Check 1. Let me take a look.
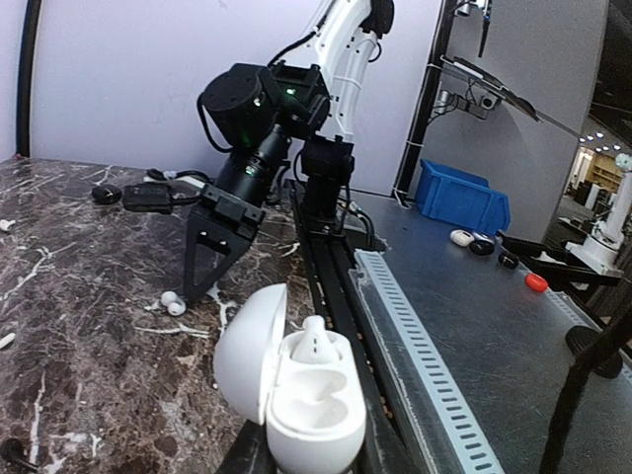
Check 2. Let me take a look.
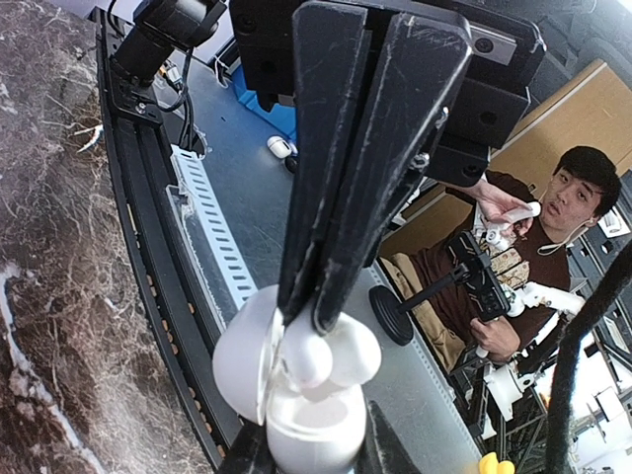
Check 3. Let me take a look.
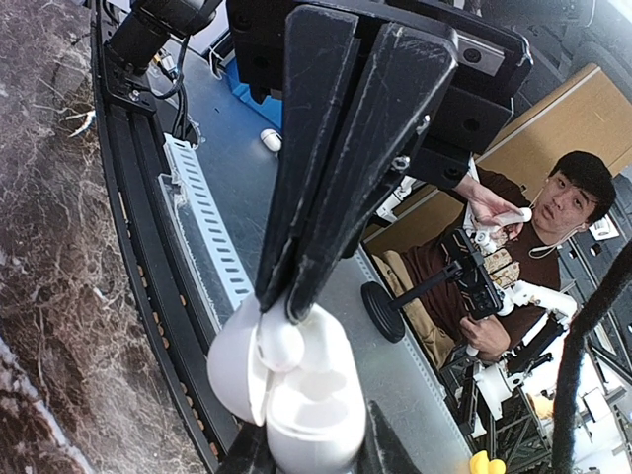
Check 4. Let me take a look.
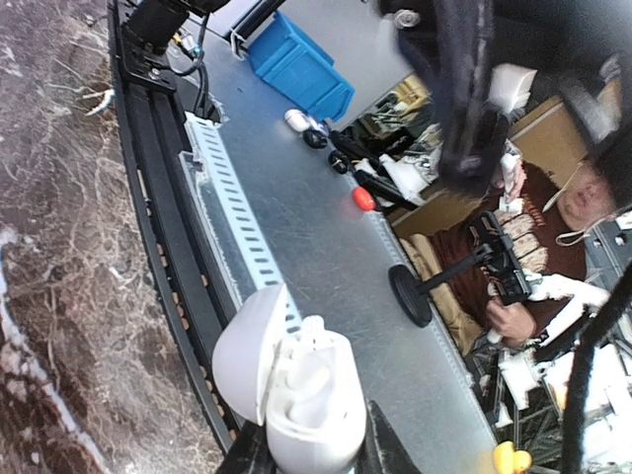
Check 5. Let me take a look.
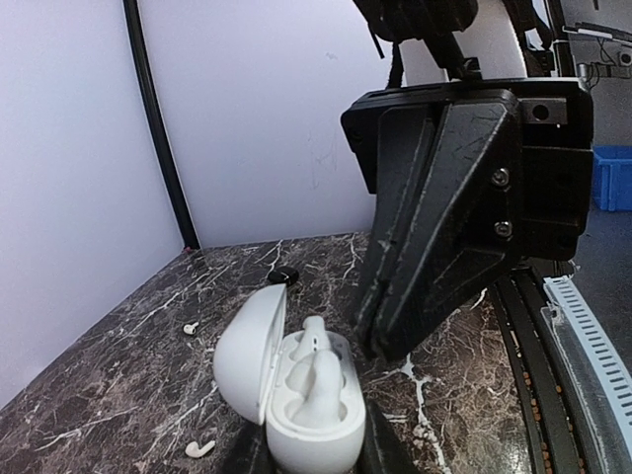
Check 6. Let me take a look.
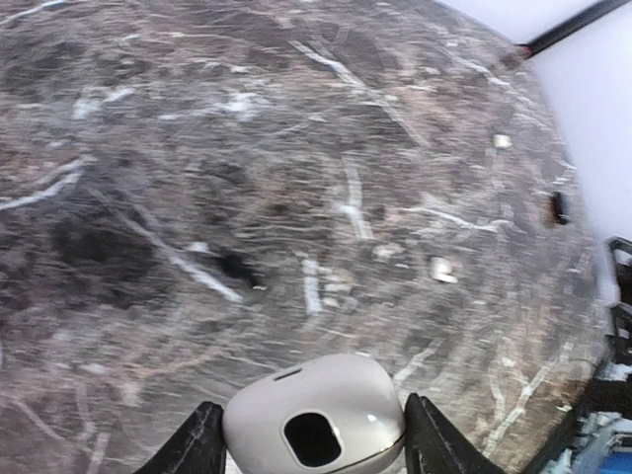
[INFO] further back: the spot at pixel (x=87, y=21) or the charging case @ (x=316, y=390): the spot at pixel (x=87, y=21)
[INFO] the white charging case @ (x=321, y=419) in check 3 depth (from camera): 66 millimetres
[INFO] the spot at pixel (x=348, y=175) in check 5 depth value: 765 millimetres
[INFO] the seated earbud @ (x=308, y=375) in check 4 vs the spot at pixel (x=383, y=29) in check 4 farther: the spot at pixel (x=383, y=29) in check 4
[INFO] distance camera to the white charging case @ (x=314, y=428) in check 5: 65 millimetres
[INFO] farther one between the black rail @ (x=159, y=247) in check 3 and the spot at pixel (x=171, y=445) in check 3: the black rail @ (x=159, y=247) in check 3
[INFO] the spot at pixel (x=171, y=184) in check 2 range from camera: 318 millimetres
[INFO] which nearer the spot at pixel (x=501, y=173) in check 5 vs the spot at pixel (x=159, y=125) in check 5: the spot at pixel (x=501, y=173) in check 5
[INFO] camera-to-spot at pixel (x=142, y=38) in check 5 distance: 754 millimetres
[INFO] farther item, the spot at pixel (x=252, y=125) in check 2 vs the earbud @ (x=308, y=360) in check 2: the spot at pixel (x=252, y=125) in check 2
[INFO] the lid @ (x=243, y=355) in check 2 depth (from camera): 71 millimetres
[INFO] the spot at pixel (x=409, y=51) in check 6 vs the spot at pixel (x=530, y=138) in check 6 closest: the spot at pixel (x=409, y=51) in check 6
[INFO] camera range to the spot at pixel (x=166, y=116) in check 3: 367 millimetres
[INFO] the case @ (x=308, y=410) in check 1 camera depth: 70 millimetres
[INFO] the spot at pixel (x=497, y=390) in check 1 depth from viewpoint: 286 millimetres
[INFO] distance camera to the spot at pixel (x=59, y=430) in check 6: 141 millimetres
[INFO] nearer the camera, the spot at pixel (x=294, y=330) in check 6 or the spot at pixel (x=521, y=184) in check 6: the spot at pixel (x=294, y=330) in check 6
